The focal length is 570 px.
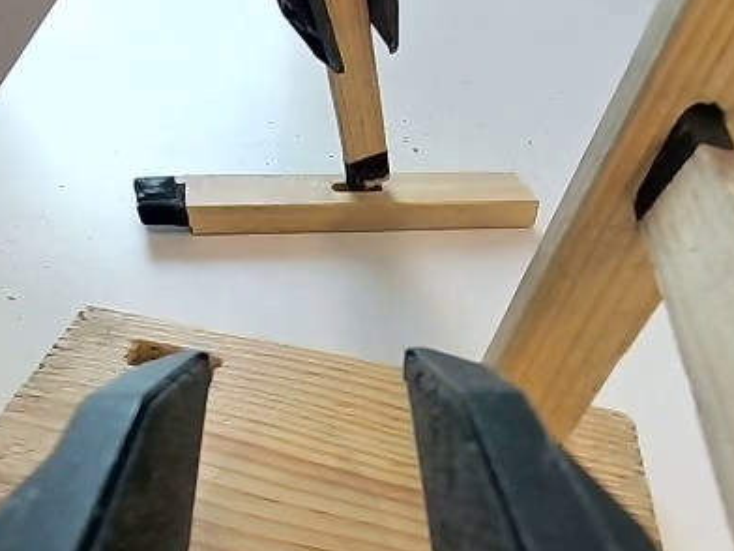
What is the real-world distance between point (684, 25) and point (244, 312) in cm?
21.1

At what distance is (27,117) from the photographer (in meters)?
0.409

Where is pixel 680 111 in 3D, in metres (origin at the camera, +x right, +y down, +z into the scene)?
(0.074, -0.038, 0.145)

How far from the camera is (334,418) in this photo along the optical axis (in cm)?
20.6

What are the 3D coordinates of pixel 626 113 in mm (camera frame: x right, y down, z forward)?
(64, -39, 150)

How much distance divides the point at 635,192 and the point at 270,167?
0.275 m

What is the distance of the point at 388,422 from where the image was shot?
20.8 cm

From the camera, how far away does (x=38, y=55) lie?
486mm

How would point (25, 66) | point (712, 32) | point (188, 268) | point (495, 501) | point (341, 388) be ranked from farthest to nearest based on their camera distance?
point (25, 66)
point (188, 268)
point (341, 388)
point (712, 32)
point (495, 501)

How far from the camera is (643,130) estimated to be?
14.8cm

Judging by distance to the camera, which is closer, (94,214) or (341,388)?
(341,388)

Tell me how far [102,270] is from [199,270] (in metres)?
0.050

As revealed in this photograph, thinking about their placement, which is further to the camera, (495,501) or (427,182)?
(427,182)

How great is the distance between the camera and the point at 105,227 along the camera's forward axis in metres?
0.323

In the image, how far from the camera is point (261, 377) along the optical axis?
217 mm

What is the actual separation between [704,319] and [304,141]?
339 millimetres

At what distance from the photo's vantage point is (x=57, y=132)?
397 millimetres

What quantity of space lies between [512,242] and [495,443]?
29.5 centimetres

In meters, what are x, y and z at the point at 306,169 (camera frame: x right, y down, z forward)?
(-0.042, -0.071, 0.391)

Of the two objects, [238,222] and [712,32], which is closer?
[712,32]

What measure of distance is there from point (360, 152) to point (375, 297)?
0.080 meters

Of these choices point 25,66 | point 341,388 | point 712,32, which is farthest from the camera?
point 25,66

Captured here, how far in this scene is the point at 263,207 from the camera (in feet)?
1.072
